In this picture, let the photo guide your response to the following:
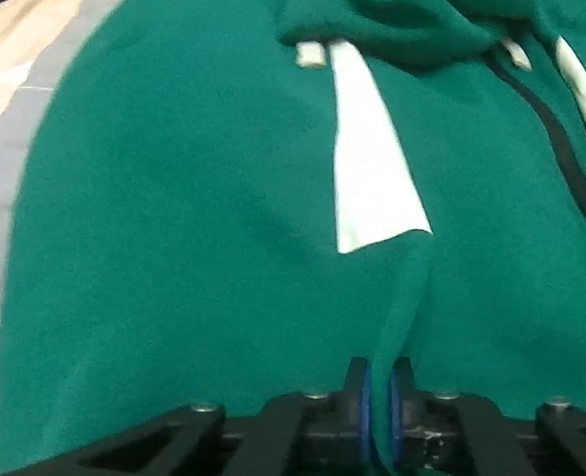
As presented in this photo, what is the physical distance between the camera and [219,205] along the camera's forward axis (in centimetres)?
20.2

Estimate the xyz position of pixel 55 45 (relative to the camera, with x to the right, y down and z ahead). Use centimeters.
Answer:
(-21.0, -16.4, 38.5)

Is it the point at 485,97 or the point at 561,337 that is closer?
the point at 561,337

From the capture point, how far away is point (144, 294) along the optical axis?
0.170m

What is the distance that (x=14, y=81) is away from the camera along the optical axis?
349 mm

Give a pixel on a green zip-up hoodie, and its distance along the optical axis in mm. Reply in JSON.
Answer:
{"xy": [219, 206], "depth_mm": 202}

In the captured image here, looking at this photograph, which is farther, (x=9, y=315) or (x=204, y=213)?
(x=204, y=213)

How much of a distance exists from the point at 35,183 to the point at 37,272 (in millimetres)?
50

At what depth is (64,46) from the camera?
0.380m

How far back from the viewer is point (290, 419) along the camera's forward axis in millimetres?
95

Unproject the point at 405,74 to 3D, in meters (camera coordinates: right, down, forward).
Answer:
(0.065, -0.099, 0.293)

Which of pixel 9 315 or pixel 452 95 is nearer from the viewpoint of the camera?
pixel 9 315

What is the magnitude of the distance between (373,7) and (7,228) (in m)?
0.247

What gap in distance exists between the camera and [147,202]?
201mm

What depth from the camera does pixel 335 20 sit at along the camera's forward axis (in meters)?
0.296

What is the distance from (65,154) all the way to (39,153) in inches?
0.56

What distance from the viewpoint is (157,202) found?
7.90 inches

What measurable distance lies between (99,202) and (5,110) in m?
0.197
